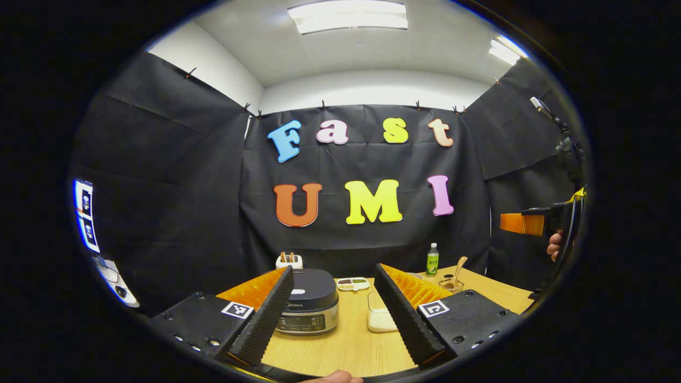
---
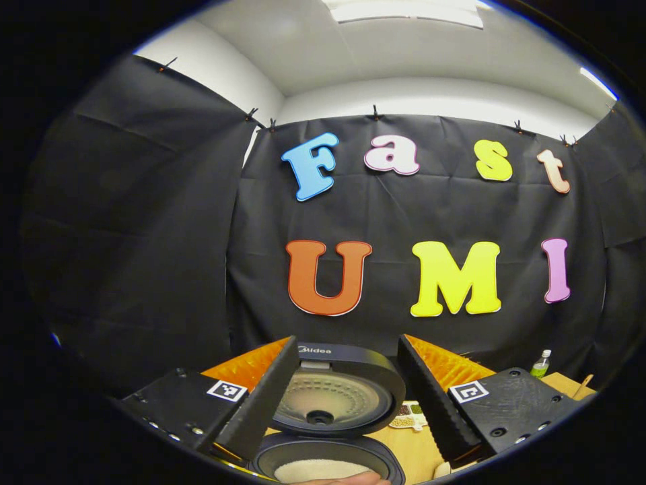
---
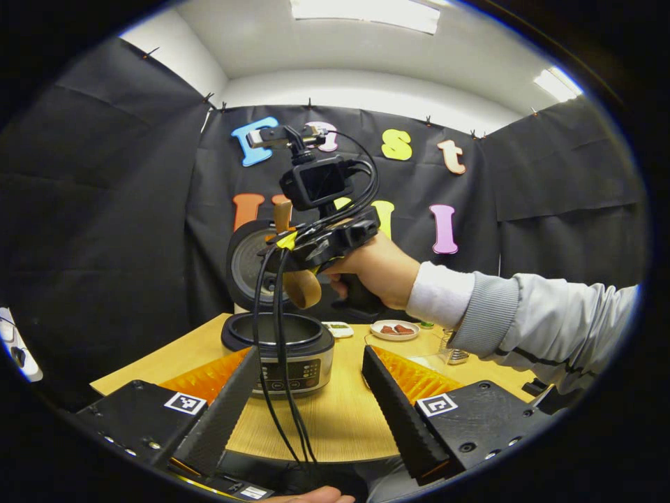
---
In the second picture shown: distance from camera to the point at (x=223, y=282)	754 mm
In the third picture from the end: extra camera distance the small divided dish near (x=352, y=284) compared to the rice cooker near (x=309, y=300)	428 mm
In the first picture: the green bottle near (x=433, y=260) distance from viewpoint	646 mm
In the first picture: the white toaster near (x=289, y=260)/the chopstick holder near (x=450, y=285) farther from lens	the white toaster
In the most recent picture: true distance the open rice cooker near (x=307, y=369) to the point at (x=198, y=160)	1193 mm
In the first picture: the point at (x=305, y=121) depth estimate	1174 mm
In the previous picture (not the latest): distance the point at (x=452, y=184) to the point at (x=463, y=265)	338 mm
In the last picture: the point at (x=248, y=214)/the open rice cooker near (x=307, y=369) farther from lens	the point at (x=248, y=214)
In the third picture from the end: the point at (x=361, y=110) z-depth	1157 mm
